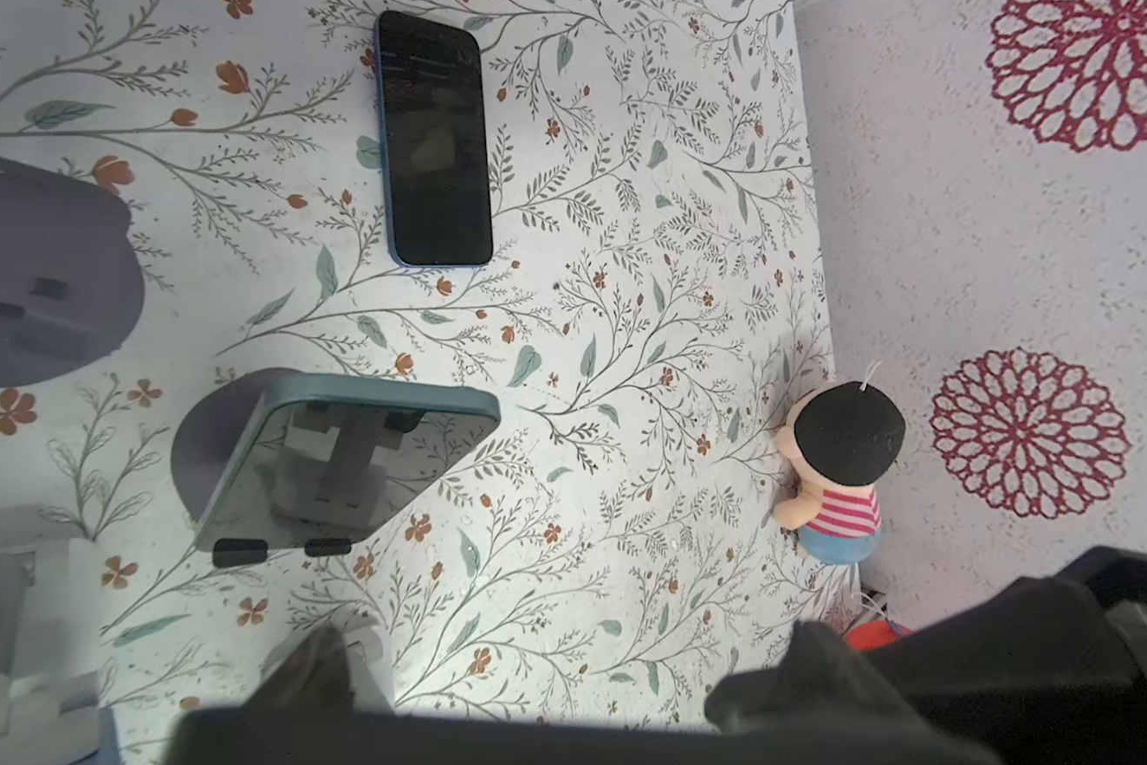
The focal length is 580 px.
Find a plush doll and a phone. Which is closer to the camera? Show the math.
Plush doll: pixel (841, 432), depth ≈ 56.6 cm
Phone: pixel (430, 94), depth ≈ 36.8 cm
Compare the depths: 36.8 < 56.6
Closer to the camera: phone
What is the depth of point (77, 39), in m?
0.267
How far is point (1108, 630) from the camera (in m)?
0.117
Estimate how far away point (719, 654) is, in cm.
53.0
